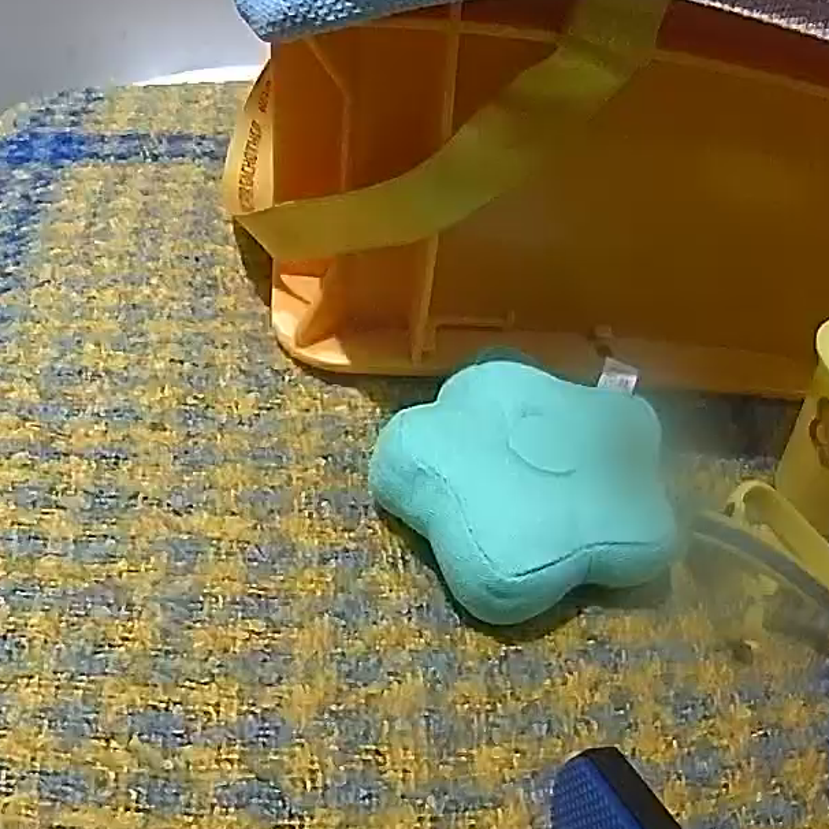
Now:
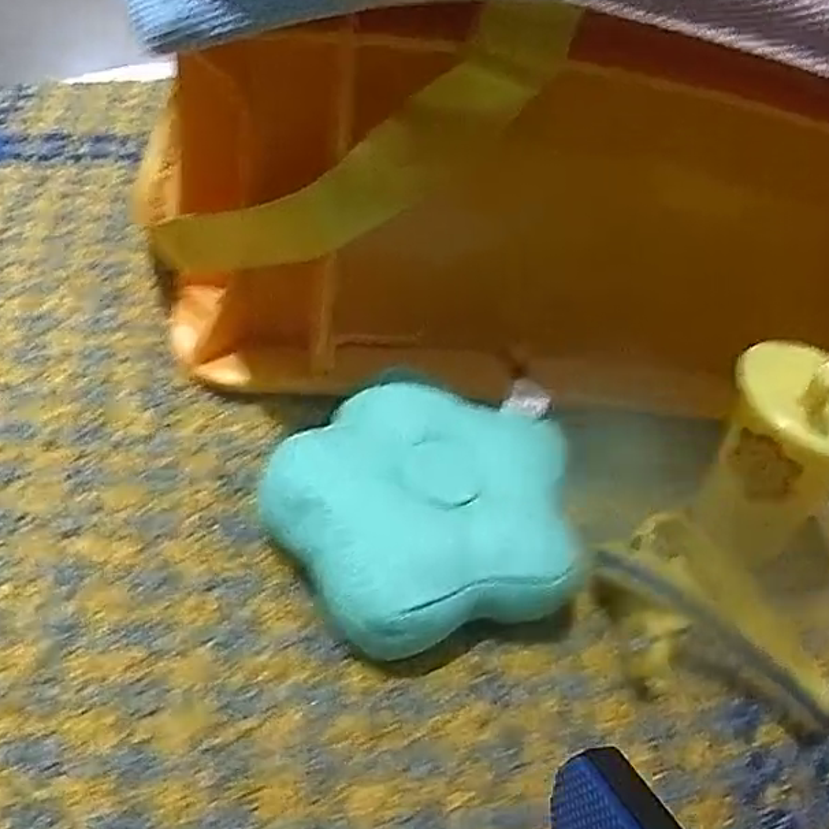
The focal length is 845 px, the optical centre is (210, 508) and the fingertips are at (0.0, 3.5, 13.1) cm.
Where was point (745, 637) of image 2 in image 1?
out of view
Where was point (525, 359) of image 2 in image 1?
[611, 339]
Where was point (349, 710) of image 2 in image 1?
[466, 675]
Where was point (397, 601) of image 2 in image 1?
[512, 565]
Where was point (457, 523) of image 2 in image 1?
[563, 491]
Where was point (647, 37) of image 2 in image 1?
[729, 26]
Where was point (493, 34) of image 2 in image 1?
[588, 24]
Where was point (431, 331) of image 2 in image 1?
[522, 314]
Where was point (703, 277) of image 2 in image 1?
[777, 258]
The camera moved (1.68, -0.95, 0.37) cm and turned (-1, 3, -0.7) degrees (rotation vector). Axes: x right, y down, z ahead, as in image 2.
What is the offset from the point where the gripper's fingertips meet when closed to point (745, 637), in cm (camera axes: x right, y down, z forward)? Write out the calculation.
In image 1: out of view, so can't triangulate
Estimated depth ≈ 17.4 cm
Right of the camera ≈ 13.1 cm
Down from the camera ≈ 3.1 cm
Offset = (right, down, depth) − fingertips = (13.1, 3.1, 17.4) − (0.0, 3.5, 13.1) = (13.1, -0.4, 4.3) cm
Would closing now pinch that exact spot? no
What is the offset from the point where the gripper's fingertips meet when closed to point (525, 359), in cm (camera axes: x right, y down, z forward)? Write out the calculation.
In image 1: (611, 339)
Lens distortion: too large to triangulate
Estimated depth ≈ 23.3 cm
Right of the camera ≈ 9.3 cm
Down from the camera ≈ -4.4 cm
Offset = (right, down, depth) − fingertips = (9.3, -4.4, 23.3) − (0.0, 3.5, 13.1) = (9.3, -7.9, 10.2) cm
Would closing now pinch that exact spot? no
